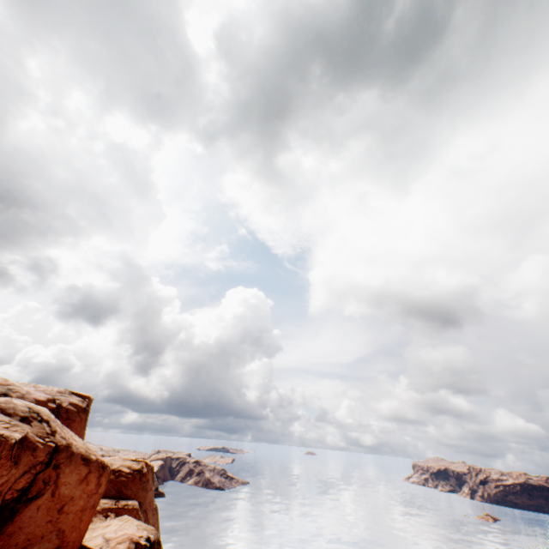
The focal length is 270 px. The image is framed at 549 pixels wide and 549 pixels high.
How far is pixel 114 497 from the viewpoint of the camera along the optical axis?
40.2 metres

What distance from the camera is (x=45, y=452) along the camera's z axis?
901 inches

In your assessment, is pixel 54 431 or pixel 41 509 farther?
pixel 54 431

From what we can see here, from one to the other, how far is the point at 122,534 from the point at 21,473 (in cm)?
1315

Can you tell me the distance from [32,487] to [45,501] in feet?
5.99

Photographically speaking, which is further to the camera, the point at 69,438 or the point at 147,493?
the point at 147,493

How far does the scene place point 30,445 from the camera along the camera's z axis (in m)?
22.2

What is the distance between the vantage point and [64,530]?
23.8 metres

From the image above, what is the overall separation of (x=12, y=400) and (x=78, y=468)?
8776 mm

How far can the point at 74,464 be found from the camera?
2561cm

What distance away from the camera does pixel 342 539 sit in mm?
77062

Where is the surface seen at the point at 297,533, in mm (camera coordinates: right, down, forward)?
(6568, 74727, 79312)

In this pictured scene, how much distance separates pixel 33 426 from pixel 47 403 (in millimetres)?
7854

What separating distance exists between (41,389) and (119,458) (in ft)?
74.6

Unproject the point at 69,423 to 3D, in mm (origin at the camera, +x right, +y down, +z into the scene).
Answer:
(-23920, 17401, 32094)

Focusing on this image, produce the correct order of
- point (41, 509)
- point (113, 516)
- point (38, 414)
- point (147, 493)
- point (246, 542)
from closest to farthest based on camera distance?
1. point (41, 509)
2. point (38, 414)
3. point (113, 516)
4. point (147, 493)
5. point (246, 542)

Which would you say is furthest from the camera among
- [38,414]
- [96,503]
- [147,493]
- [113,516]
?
[147,493]

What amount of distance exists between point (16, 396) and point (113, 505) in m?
22.4

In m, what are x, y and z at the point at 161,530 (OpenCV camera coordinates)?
(-30.02, 68.15, 73.06)

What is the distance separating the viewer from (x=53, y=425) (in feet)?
85.6

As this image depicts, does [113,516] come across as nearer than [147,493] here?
Yes

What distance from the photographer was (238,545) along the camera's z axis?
224 feet

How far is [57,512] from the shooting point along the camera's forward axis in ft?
77.2
